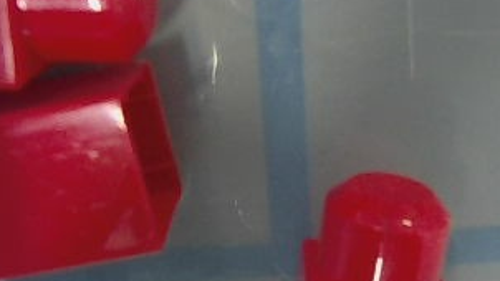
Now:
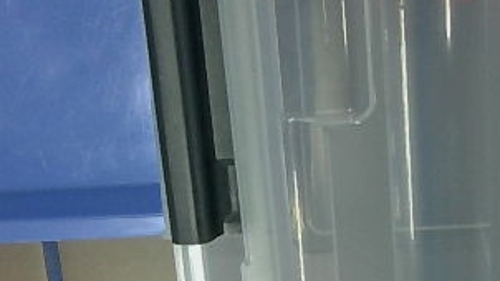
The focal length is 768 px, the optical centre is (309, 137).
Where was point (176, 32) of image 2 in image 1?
out of view
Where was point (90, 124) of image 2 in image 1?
out of view
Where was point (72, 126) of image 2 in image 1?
out of view
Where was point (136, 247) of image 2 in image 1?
out of view
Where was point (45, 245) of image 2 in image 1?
out of view
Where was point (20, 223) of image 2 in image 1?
out of view
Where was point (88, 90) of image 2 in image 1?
out of view
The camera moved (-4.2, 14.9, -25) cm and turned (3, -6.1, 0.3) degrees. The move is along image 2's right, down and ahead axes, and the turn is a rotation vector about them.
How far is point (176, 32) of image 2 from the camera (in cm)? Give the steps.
Same point in image 1: out of view, so can't triangulate
Estimated depth ≈ 27.3 cm
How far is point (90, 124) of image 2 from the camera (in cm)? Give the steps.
Same point in image 1: out of view, so can't triangulate
Estimated depth ≈ 46.2 cm
